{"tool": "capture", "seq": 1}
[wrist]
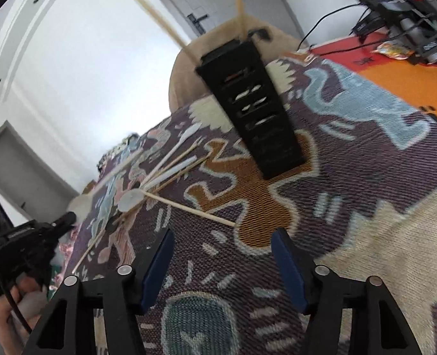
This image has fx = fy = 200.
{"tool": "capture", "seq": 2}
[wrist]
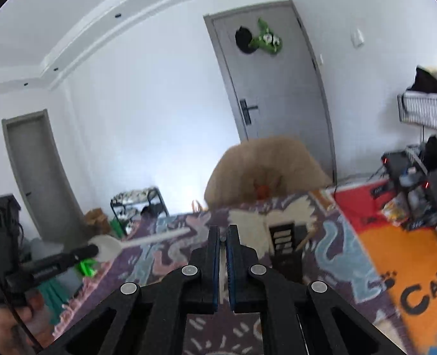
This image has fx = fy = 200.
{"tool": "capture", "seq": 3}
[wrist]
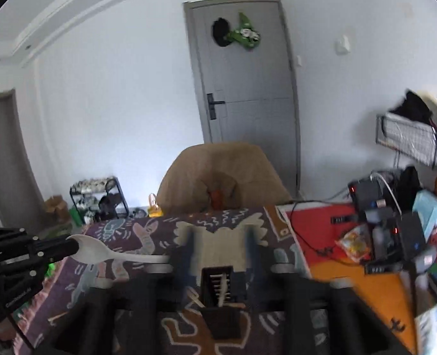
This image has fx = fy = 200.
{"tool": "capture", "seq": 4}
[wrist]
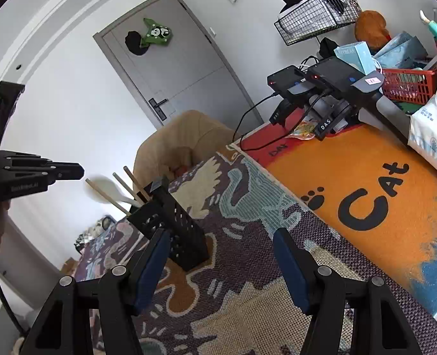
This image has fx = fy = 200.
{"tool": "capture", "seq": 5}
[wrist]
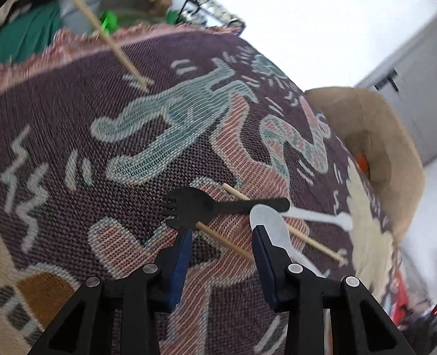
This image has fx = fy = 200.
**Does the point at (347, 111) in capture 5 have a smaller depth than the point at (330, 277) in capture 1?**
No

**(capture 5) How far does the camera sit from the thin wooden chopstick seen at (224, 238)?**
Around 140 millimetres

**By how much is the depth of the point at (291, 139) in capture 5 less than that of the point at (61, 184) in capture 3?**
1760 millimetres

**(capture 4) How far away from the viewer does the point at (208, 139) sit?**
Around 698 millimetres

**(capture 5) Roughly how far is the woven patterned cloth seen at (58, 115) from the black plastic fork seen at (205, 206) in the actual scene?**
Around 146 millimetres

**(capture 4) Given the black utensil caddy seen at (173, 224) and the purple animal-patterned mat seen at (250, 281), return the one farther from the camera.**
The black utensil caddy

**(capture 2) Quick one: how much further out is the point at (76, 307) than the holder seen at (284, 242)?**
Around 54 millimetres

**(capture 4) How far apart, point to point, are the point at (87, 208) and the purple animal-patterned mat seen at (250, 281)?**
Around 2232 millimetres

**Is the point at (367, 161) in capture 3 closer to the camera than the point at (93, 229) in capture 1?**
No

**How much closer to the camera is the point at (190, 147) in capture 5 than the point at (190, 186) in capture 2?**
1891 millimetres

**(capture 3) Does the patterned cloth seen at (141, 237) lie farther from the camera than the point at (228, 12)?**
No

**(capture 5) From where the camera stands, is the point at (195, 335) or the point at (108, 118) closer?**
The point at (195, 335)

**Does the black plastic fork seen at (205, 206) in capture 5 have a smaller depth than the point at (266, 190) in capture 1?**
Yes

